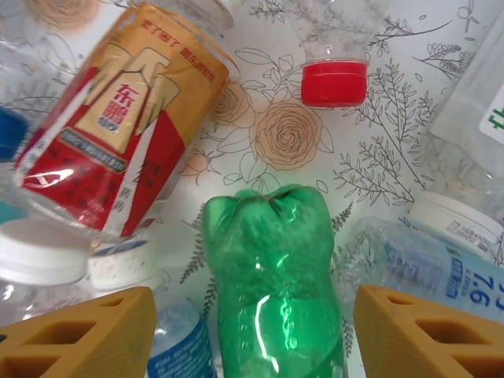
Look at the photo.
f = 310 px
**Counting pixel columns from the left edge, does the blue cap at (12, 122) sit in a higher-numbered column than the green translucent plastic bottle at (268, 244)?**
no

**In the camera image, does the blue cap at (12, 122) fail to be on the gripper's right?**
yes

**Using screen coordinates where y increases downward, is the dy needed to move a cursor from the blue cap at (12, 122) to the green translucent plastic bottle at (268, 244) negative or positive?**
positive

